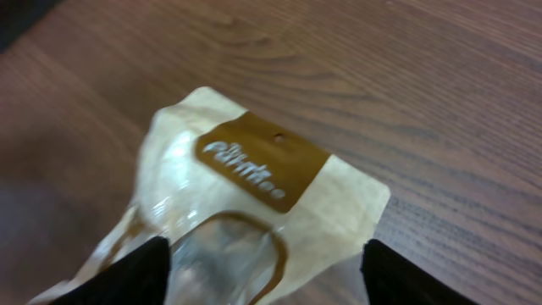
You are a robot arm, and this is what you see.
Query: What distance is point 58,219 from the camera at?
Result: It's roughly 20.0 centimeters from the lens.
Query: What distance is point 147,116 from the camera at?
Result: It's roughly 21.9 centimeters from the lens.
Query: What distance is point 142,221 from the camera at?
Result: It's roughly 17.5 centimeters from the lens.
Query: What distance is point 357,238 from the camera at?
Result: It's roughly 16.4 centimeters from the lens.
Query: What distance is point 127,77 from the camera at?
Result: It's roughly 23.3 centimeters from the lens.
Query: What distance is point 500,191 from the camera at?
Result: It's roughly 17.3 centimeters from the lens.
